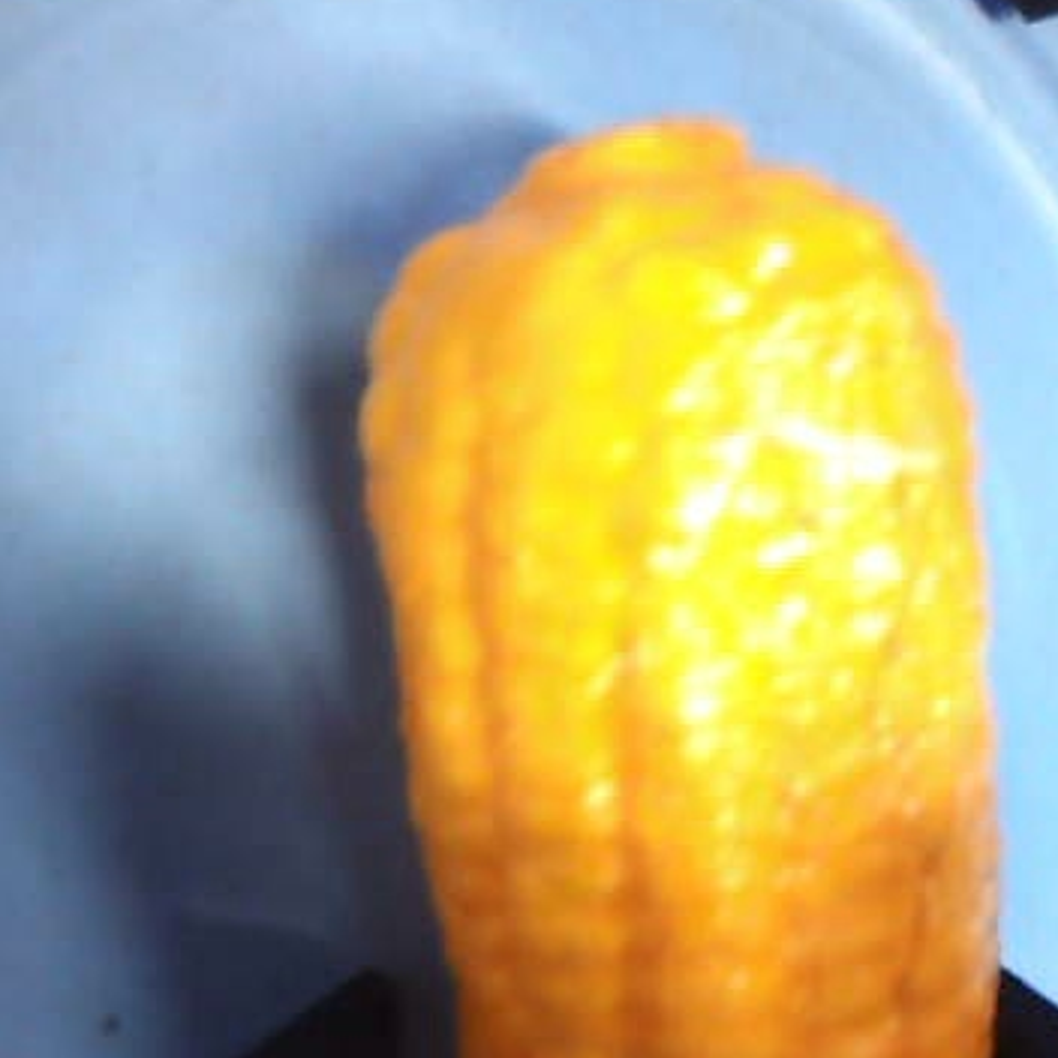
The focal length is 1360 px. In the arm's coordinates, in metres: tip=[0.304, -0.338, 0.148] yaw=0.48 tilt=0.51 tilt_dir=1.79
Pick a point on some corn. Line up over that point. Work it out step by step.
Corn: at (692, 764)
Spot straight below the gripper: (695, 1005)
Gap right in the picture ~ -0.006 m
Gap up in the picture ~ 0.019 m
Picture right, in the arm's axes = (cos(yaw), sin(yaw)) = (cos(0.48), sin(0.48)) = (0.887, 0.462)
Picture up, in the arm's axes = (-sin(yaw), cos(yaw)) = (-0.462, 0.887)
Move = gap right * picture right + gap up * picture up = -0.006 * (0.887, 0.462) + 0.019 * (-0.462, 0.887) = (-0.014, 0.014) m
Goal = tip + move = (0.304, -0.338) + (-0.014, 0.014) = (0.290, -0.324) m
Distance to move = sqrt((-0.014)**2 + 0.014**2) = 0.01980 m
Lined up before the move (within 0.02 m)? 0.01980 < 0.02, so yes
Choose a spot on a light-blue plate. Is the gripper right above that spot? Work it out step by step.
Light-blue plate: at (1, 557)
Spot straight below the gripper: (695, 1005)
Gap right in the picture ~ -0.059 m
Gap up in the picture ~ 0.039 m
Picture right, in the arm's axes = (cos(yaw), sin(yaw)) = (cos(0.48), sin(0.48)) = (0.887, 0.462)
Picture up, in the arm's axes = (-sin(yaw), cos(yaw)) = (-0.462, 0.887)
Move = gap right * picture right + gap up * picture up = -0.059 * (0.887, 0.462) + 0.039 * (-0.462, 0.887) = (-0.070, 0.007) m
Goal = tip + move = (0.304, -0.338) + (-0.070, 0.007) = (0.234, -0.331) m
Distance to move = sqrt((-0.070)**2 + 0.007**2) = 0.070 m
Lined up (within 0.02 m)? 0.070 >= 0.02, so no
